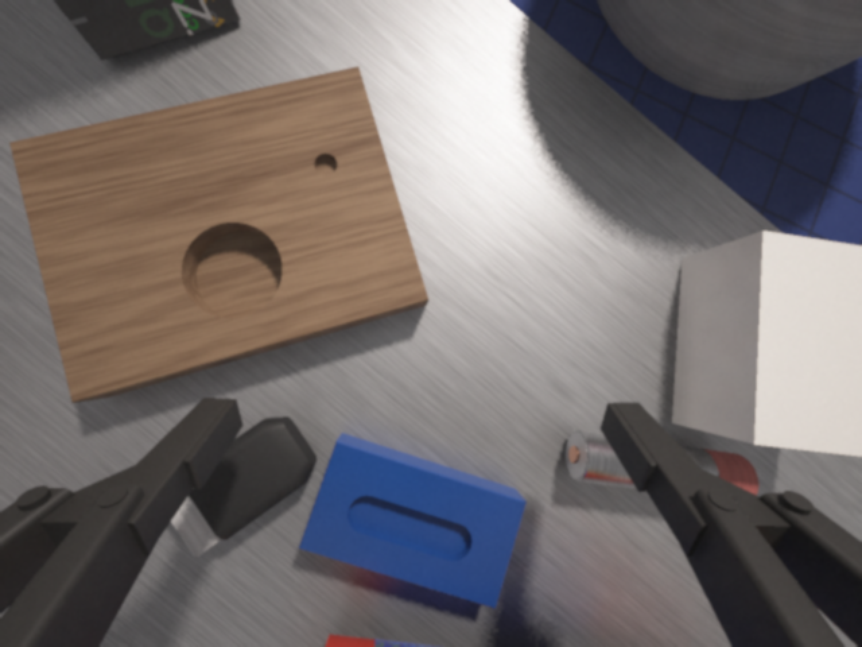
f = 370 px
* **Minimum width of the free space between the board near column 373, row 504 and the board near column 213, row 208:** 38 millimeters
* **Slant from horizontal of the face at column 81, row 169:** 0°
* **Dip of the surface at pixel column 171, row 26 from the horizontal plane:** 66°
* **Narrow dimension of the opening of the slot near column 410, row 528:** 13 millimeters
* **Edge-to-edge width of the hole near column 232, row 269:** 34 millimeters
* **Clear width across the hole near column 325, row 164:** 8 millimeters
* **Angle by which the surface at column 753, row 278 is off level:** 89°
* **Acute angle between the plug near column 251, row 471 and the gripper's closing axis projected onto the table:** 36°
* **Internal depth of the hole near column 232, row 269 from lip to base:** 9 millimeters
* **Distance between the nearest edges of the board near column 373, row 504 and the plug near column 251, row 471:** 5 millimeters
